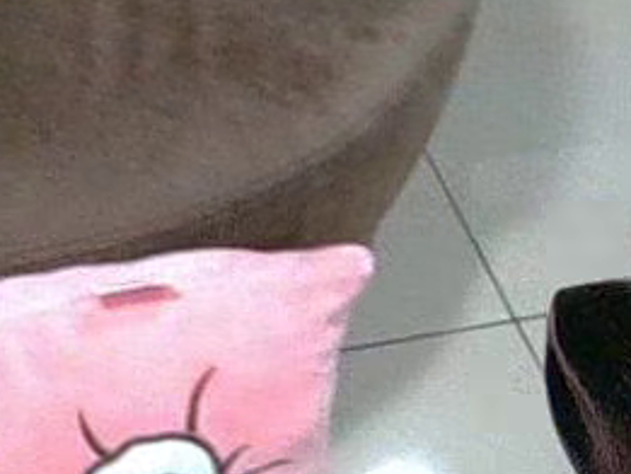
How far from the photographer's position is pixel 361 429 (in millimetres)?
750

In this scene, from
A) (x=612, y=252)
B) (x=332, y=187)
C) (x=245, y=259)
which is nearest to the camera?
(x=245, y=259)

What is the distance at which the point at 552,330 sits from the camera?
0.11 m

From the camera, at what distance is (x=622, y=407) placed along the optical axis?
0.09 metres

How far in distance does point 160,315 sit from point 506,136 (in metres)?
0.67

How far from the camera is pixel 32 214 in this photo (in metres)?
0.39

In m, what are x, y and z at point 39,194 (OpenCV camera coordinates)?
(-0.114, -0.017, 0.391)

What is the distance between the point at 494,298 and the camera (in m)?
0.85

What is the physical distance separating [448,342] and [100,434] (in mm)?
502

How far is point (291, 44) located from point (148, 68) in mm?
72

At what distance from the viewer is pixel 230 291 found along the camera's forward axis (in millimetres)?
364

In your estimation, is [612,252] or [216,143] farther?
[612,252]

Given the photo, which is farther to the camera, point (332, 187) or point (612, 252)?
point (612, 252)

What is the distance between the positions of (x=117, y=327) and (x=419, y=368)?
18.62 inches

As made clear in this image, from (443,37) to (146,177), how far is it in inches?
7.83

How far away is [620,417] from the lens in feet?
0.31

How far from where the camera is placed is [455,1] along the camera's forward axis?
0.55 m

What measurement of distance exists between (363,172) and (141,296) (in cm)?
17.8

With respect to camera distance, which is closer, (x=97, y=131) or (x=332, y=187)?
(x=97, y=131)

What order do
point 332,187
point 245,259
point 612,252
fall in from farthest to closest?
point 612,252 → point 332,187 → point 245,259

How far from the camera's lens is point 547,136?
3.196ft

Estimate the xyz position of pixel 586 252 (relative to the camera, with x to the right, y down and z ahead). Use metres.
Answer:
(0.228, 0.013, 0.891)

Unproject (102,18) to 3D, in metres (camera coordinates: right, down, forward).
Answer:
(-0.095, -0.098, 0.427)
